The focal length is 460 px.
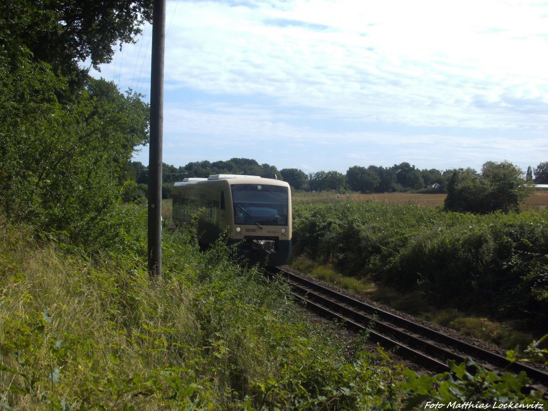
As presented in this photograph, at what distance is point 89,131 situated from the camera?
31.4ft

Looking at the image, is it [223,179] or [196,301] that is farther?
[223,179]

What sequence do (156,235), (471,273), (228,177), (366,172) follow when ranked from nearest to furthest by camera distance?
(156,235), (471,273), (228,177), (366,172)

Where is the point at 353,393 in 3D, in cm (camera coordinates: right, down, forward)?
(71, 169, 418)

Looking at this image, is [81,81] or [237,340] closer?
[237,340]

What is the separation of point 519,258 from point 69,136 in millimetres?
10806

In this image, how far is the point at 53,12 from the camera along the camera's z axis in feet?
35.8

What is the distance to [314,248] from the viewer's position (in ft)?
69.0

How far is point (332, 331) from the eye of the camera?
8617 mm

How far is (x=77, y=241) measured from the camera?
8328 millimetres

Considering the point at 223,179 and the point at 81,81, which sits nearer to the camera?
the point at 223,179

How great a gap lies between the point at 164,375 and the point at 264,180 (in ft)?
37.4

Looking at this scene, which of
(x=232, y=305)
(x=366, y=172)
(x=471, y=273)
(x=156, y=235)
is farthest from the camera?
(x=366, y=172)

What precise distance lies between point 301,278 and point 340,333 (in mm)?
6453

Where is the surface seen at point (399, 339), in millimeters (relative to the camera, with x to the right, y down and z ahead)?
(2580, 2756, 9555)

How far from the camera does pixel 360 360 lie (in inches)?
211

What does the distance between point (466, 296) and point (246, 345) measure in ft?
29.6

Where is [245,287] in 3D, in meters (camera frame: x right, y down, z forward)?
(-0.51, 1.50, 8.52)

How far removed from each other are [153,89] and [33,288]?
3548 mm

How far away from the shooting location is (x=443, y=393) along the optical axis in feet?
8.11

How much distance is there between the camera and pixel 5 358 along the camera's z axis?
372 cm

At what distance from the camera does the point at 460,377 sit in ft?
8.41

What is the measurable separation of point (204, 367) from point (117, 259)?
3.77 meters
